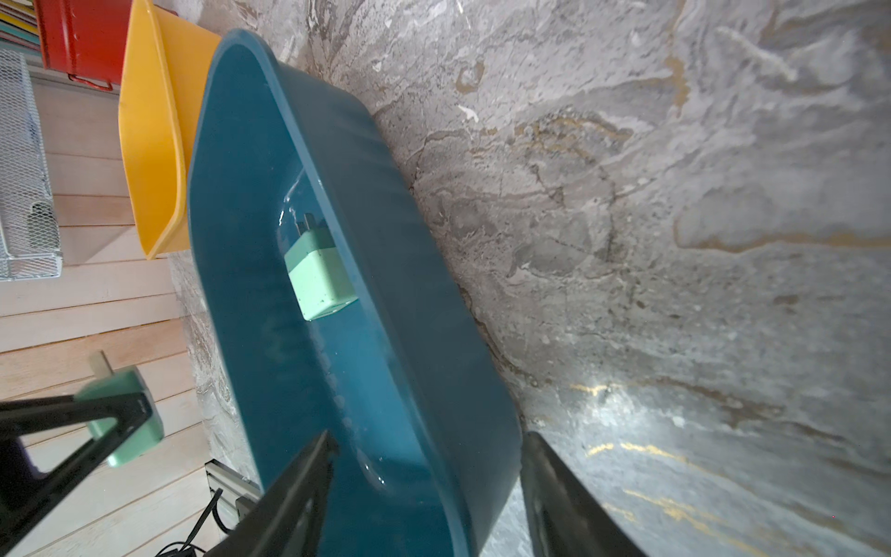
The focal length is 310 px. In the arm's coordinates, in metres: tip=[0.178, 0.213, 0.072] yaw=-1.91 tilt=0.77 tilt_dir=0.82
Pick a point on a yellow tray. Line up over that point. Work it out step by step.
Yellow tray: pixel (168, 53)
Where the gripper would land: (431, 452)
Offset right in the image ~ -0.254 m
Offset up in the image ~ 0.175 m
Image right, in the arm's axes = (cos(yaw), sin(yaw)) = (cos(-1.91), sin(-1.91)) = (-0.333, -0.943)
Image up, in the arm's axes = (-sin(yaw), cos(yaw)) = (0.943, -0.333)
Move = offset right * image right + offset up * image up = -0.254 * (-0.333, -0.943) + 0.175 * (0.943, -0.333) = (0.250, 0.181) m
New position = tip + move = (0.178, 0.213) + (0.250, 0.181) = (0.428, 0.394) m
Length of the move = sqrt(0.250**2 + 0.181**2) = 0.309 m
Lined up to begin with (within 0.02 m)? 0.309 >= 0.02, so no
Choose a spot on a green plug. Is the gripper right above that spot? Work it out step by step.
Green plug: pixel (317, 271)
Where the gripper would land: (431, 452)
Offset right in the image ~ -0.118 m
Offset up in the image ~ 0.036 m
Image right, in the arm's axes = (cos(yaw), sin(yaw)) = (cos(-1.91), sin(-1.91)) = (-0.333, -0.943)
Image up, in the arm's axes = (-sin(yaw), cos(yaw)) = (0.943, -0.333)
Move = offset right * image right + offset up * image up = -0.118 * (-0.333, -0.943) + 0.036 * (0.943, -0.333) = (0.073, 0.099) m
New position = tip + move = (0.178, 0.213) + (0.073, 0.099) = (0.251, 0.312) m
Length of the move = sqrt(0.073**2 + 0.099**2) = 0.123 m
Lined up (within 0.02 m)? 0.123 >= 0.02, so no
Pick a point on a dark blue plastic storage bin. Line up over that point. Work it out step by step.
Dark blue plastic storage bin: pixel (403, 501)
Where the gripper would land: (431, 452)
Offset right in the image ~ -0.070 m
Offset up in the image ~ -0.101 m
Image right, in the arm's axes = (cos(yaw), sin(yaw)) = (cos(-1.91), sin(-1.91)) = (-0.333, -0.943)
Image up, in the arm's axes = (-sin(yaw), cos(yaw)) = (0.943, -0.333)
Move = offset right * image right + offset up * image up = -0.070 * (-0.333, -0.943) + (-0.101) * (0.943, -0.333) = (-0.072, 0.100) m
New position = tip + move = (0.178, 0.213) + (-0.072, 0.100) = (0.106, 0.313) m
Length of the move = sqrt((-0.072)**2 + 0.100**2) = 0.123 m
Lined up to begin with (within 0.02 m)? 0.123 >= 0.02, so no
